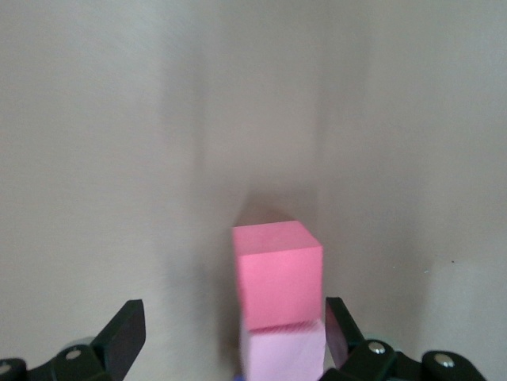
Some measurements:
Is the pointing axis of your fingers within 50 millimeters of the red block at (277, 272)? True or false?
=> True.
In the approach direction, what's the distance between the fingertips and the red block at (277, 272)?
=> 4.7 centimeters.
